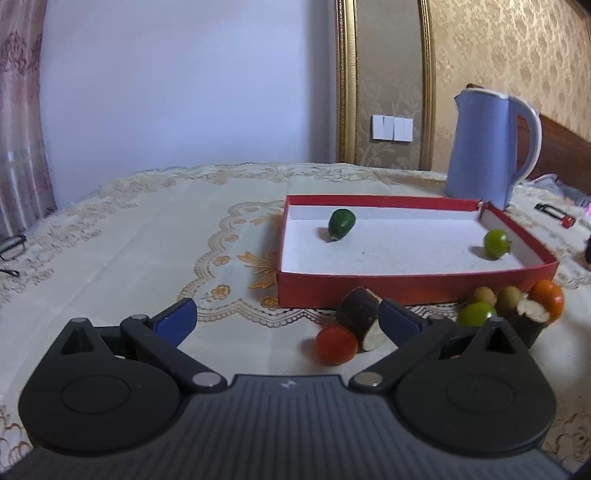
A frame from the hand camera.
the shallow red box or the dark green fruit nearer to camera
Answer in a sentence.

The shallow red box is closer to the camera.

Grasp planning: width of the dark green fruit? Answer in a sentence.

I'd put it at 0.039 m.

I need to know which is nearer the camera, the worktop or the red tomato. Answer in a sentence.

The red tomato is nearer the lens.

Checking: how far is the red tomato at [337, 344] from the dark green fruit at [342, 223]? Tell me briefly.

Estimated: 0.178 m.

